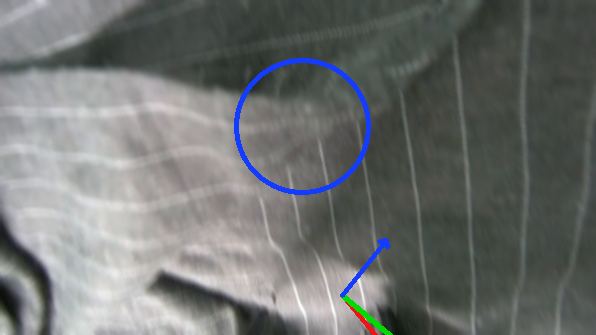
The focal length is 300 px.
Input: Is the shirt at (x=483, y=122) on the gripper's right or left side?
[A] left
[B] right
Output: B
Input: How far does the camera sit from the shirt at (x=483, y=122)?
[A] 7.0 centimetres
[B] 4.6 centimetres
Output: A
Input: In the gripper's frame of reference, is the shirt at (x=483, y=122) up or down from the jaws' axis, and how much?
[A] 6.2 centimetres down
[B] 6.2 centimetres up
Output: B
